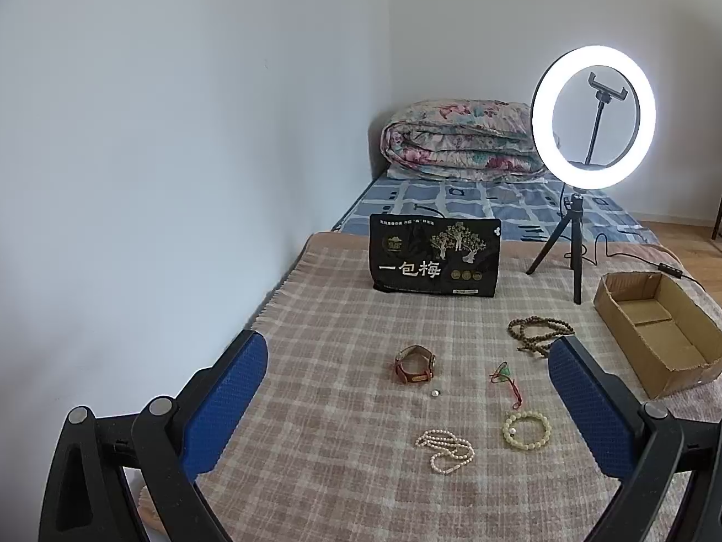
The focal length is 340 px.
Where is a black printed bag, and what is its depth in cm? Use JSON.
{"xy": [434, 262], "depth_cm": 62.3}
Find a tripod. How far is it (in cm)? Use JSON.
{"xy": [577, 238], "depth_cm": 59.7}
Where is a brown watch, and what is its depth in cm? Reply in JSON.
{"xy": [415, 364], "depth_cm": 47.0}
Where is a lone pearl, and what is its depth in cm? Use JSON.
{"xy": [436, 393], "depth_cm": 41.9}
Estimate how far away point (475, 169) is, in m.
1.39
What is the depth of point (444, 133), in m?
1.33
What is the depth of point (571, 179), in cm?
54.8
